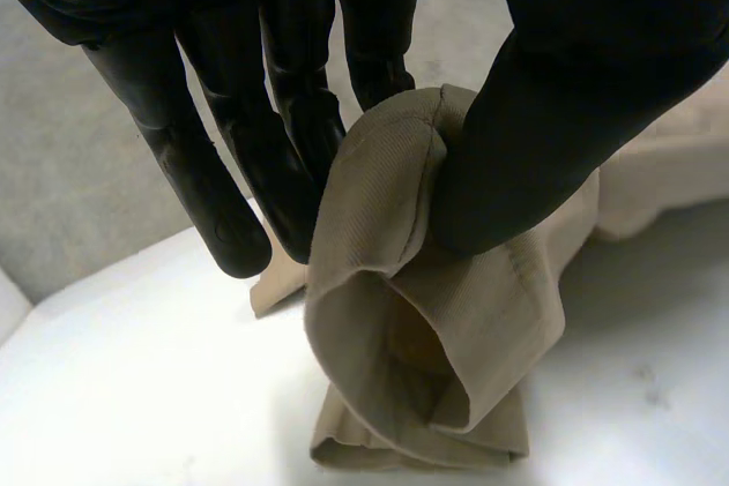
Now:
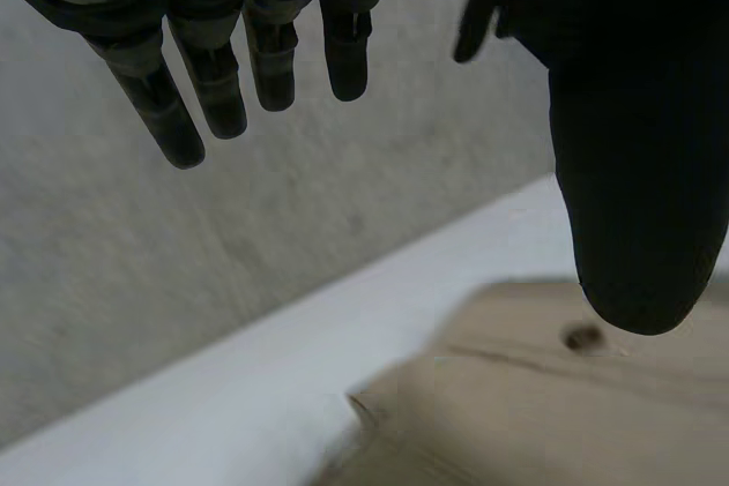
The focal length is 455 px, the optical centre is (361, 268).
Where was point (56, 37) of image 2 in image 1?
out of view
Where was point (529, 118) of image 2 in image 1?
out of view
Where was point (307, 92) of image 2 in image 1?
out of view
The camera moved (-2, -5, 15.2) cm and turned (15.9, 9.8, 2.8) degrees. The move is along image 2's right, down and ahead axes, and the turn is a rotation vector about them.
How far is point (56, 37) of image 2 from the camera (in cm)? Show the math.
Match in image 1: out of view, so can't triangulate
Depth ≈ 52.2 cm
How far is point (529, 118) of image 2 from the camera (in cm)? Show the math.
Match in image 1: out of view, so can't triangulate
Depth ≈ 86.0 cm
